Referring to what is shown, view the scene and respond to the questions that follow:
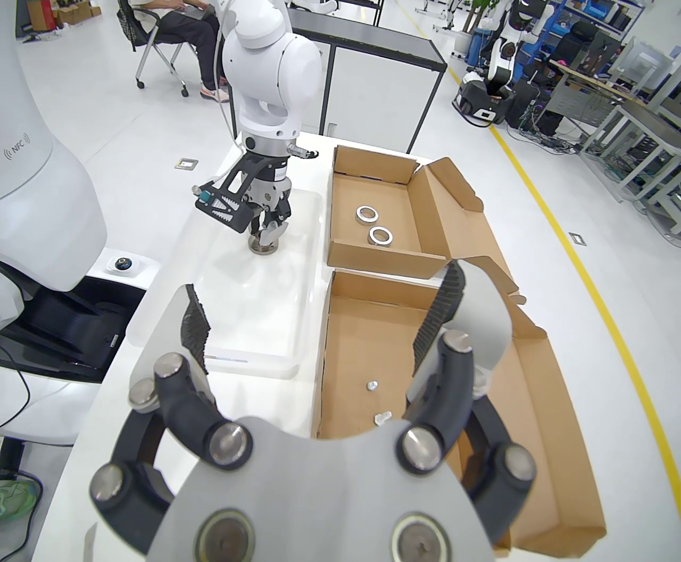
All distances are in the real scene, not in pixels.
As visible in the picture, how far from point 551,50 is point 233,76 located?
20.098 ft

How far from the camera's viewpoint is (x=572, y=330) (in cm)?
139.2

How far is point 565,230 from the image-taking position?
1968mm

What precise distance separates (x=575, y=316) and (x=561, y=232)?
0.852 metres

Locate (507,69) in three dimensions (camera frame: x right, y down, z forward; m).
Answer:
(2.129, -2.373, 2.729)

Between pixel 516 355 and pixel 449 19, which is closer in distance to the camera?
pixel 516 355

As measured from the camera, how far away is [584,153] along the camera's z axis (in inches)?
120.18

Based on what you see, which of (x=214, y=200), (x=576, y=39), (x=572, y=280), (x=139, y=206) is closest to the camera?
(x=214, y=200)

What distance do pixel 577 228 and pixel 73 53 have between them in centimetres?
536.3

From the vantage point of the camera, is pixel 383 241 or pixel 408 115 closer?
pixel 383 241

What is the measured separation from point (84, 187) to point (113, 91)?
9.000 feet

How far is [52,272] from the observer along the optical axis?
35.9 cm

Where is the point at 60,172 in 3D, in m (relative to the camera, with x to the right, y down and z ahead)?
(-0.376, -0.143, 0.343)

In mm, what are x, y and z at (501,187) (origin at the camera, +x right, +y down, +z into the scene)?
(1560, -759, 2173)

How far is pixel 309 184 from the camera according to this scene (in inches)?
24.31

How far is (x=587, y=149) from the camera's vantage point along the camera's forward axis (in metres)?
3.118

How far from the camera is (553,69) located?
321.6 centimetres

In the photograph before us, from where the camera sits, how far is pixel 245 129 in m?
0.317

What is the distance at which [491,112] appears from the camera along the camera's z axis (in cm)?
283.2

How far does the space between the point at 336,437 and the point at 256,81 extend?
43.7 cm

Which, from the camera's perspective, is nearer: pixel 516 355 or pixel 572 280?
pixel 516 355

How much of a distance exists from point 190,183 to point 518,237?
232.1cm

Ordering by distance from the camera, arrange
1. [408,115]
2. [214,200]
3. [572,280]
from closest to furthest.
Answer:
[214,200], [408,115], [572,280]
